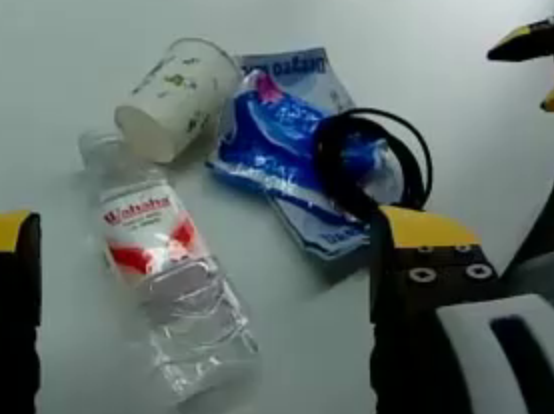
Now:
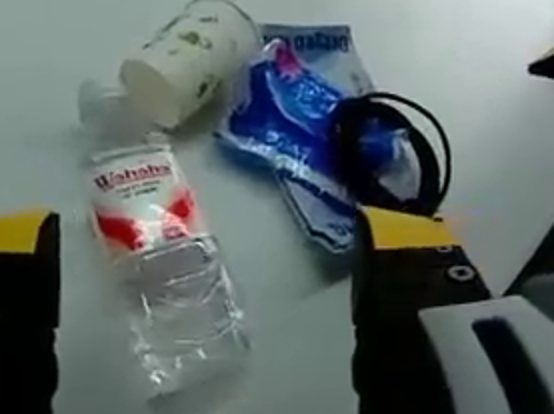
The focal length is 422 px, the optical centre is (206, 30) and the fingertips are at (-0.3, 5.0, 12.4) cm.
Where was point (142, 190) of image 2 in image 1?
[147, 221]
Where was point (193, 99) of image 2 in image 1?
[184, 135]
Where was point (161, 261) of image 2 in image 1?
[170, 281]
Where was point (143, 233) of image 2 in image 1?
[151, 258]
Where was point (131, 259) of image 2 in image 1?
[144, 282]
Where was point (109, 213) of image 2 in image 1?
[119, 244]
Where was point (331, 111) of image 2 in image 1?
[313, 130]
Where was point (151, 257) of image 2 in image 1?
[160, 278]
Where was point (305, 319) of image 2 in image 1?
[307, 321]
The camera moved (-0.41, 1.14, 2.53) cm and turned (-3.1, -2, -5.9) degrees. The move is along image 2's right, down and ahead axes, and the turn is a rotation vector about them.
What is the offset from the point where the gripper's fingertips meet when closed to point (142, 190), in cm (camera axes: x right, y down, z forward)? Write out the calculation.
Match in image 1: (147, 221)
Lens distortion: too large to triangulate
Depth by eye: about 18.1 cm
Right of the camera: about -2.9 cm
Down from the camera: about 7.3 cm
Offset = (right, down, depth) - fingertips = (-2.9, 7.3, 18.1) - (-0.3, 5.0, 12.4) = (-2.6, 2.3, 5.7) cm
Is that point where the fingertips would close? no
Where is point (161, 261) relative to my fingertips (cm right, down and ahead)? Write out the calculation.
Match in image 1: (170, 281)
Lens distortion: too large to triangulate
Depth by eye: about 16.2 cm
Right of the camera: about -2.0 cm
Down from the camera: about 9.9 cm
Offset = (right, down, depth) - fingertips = (-2.0, 9.9, 16.2) - (-0.3, 5.0, 12.4) = (-1.7, 4.9, 3.8) cm
Is that point where the fingertips would close? no
